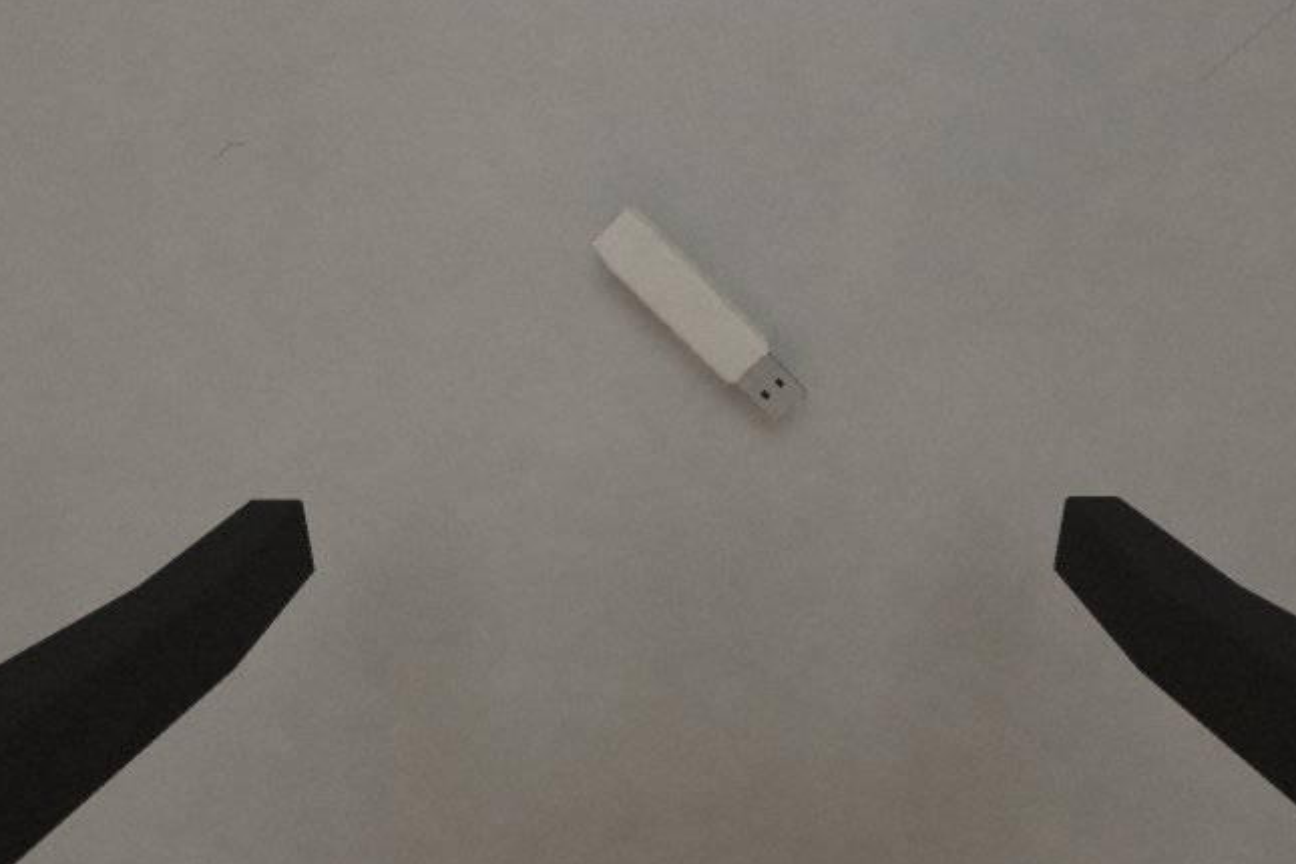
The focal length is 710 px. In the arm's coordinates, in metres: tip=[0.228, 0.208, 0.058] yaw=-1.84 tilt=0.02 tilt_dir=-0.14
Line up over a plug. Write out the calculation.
Plug: at (696, 310)
Spot straight below the gripper: (680, 411)
Offset right in the image ≈ 0.004 m
Offset up in the image ≈ 0.024 m
Image right, in the arm's axes = (cos(yaw), sin(yaw)) = (cos(-1.84), sin(-1.84)) = (-0.266, -0.964)
Image up, in the arm's axes = (-sin(yaw), cos(yaw)) = (0.964, -0.266)
Move = offset right * image right + offset up * image up = 0.004 * (-0.266, -0.964) + 0.024 * (0.964, -0.266) = (0.022, -0.010) m
Target = tip + move = (0.228, 0.208) + (0.022, -0.010) = (0.250, 0.198) m
Distance to move = sqrt(0.022^2 + (-0.010)^2) = 0.024 m
Already lined up (within 0.02 m)? 0.024 >= 0.02, so no
